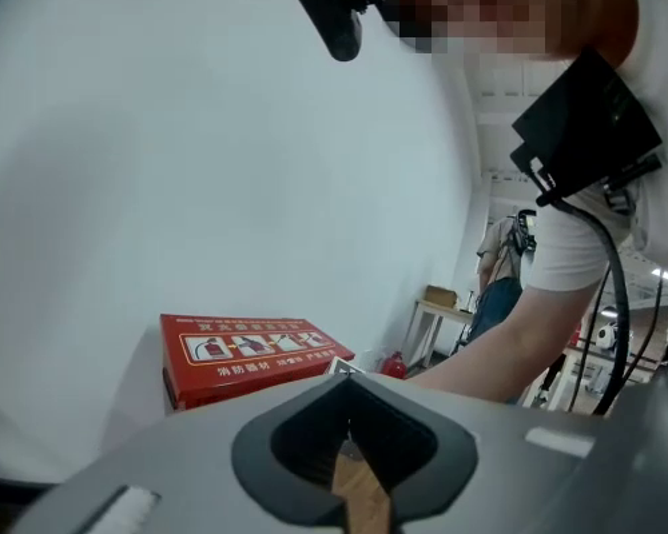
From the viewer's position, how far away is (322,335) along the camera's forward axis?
0.472 m

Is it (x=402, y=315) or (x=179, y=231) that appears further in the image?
(x=402, y=315)

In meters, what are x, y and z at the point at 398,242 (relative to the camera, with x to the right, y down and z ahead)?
(0.296, -0.116, 0.892)

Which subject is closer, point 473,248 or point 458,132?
point 458,132

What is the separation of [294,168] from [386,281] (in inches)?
24.25

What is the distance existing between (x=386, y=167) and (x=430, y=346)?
6.216ft

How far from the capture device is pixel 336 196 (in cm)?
56.2

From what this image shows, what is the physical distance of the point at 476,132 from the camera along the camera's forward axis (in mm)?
1480

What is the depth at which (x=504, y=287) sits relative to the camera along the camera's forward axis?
667 millimetres

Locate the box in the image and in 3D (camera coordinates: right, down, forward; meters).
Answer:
(242, 354), at (-0.140, 0.130, 0.279)

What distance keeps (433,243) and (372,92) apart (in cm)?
102.4

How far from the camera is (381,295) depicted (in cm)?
86.5

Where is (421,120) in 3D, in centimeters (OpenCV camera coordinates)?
(42.4, -75.7, 85.1)

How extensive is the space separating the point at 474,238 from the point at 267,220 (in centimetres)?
265.4

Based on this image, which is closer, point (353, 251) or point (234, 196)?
point (234, 196)

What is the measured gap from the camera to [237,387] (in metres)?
0.217

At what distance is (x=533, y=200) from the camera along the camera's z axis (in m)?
2.034

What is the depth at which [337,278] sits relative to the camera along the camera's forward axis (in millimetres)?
632
